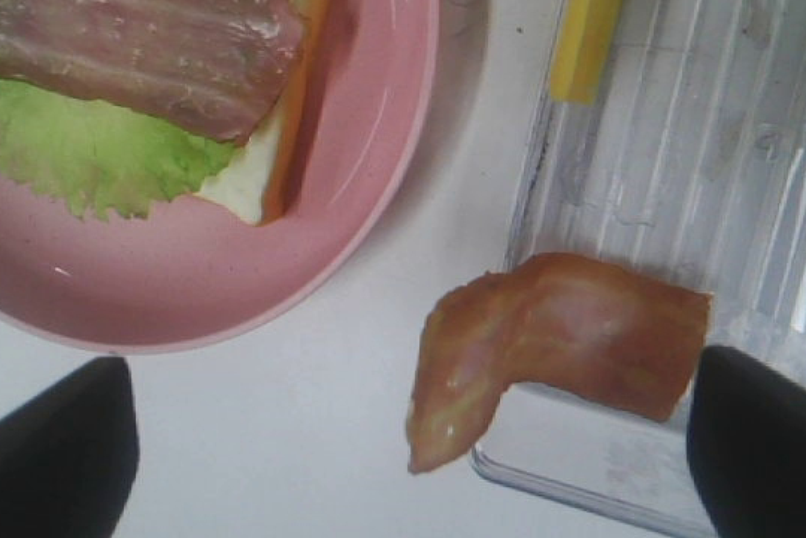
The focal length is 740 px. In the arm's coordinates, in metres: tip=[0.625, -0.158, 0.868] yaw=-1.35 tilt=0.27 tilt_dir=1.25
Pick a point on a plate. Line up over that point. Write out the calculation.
Plate: pixel (176, 280)
Where the gripper would land: (453, 305)
Error right in the image ≈ -0.105 m
Error up in the image ≈ -0.023 m, after correcting for the viewing angle (in raw pixels, the point is above the landing spot)
Image right, in the arm's axes = (cos(yaw), sin(yaw)) = (cos(-1.35), sin(-1.35)) = (0.219, -0.976)
Image up, in the arm's axes = (-sin(yaw), cos(yaw)) = (0.976, 0.219)
Move = error right * image right + error up * image up = -0.105 * (0.219, -0.976) + (-0.023) * (0.976, 0.219) = (-0.045, 0.097) m
Goal = tip + move = (0.625, -0.158) + (-0.045, 0.097) = (0.580, -0.061) m
Length of the move = sqrt((-0.045)^2 + 0.097^2) = 0.107 m
Lined up already (within 0.02 m)? 0.107 >= 0.02, so no
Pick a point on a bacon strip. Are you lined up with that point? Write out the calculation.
Bacon strip: pixel (193, 48)
Where the gripper would land: (453, 305)
Error right in the image ≈ -0.087 m
Error up in the image ≈ 0.054 m
Image right, in the arm's axes = (cos(yaw), sin(yaw)) = (cos(-1.35), sin(-1.35)) = (0.219, -0.976)
Image up, in the arm's axes = (-sin(yaw), cos(yaw)) = (0.976, 0.219)
Move = error right * image right + error up * image up = -0.087 * (0.219, -0.976) + 0.054 * (0.976, 0.219) = (0.034, 0.097) m
Goal = tip + move = (0.625, -0.158) + (0.034, 0.097) = (0.659, -0.061) m
Length of the move = sqrt(0.034^2 + 0.097^2) = 0.103 m
Lined up (within 0.02 m)? 0.103 >= 0.02, so no
